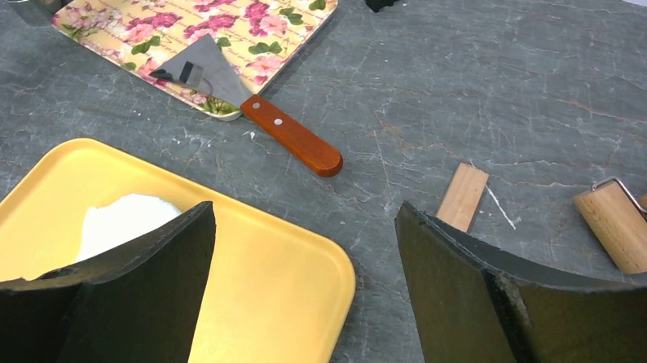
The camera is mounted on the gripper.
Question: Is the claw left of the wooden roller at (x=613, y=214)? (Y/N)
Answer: Y

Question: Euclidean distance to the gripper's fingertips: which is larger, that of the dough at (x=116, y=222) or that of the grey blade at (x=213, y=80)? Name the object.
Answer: grey blade

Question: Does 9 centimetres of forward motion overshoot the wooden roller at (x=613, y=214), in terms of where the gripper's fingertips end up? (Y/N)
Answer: Y

